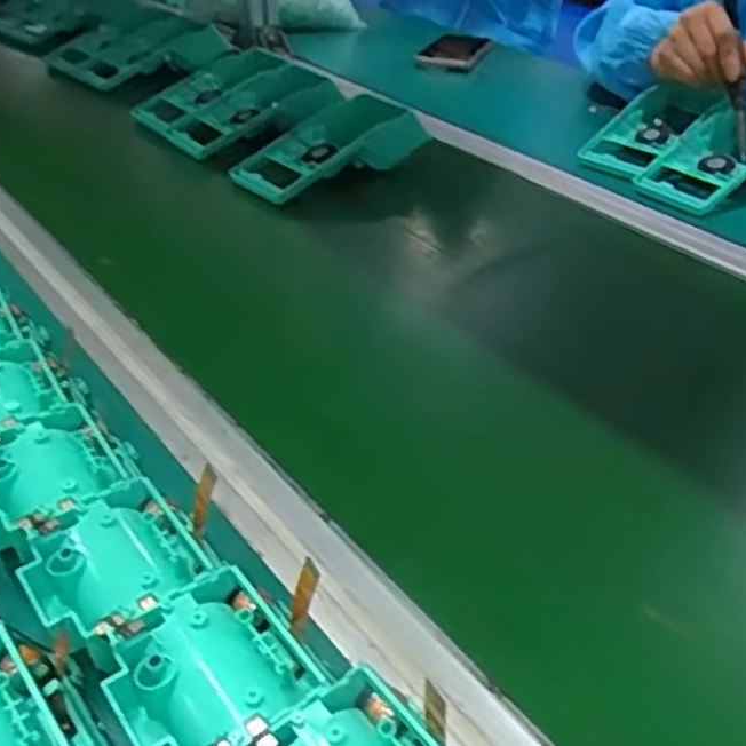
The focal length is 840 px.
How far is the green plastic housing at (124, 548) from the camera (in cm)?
36.4
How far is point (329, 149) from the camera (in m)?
0.776
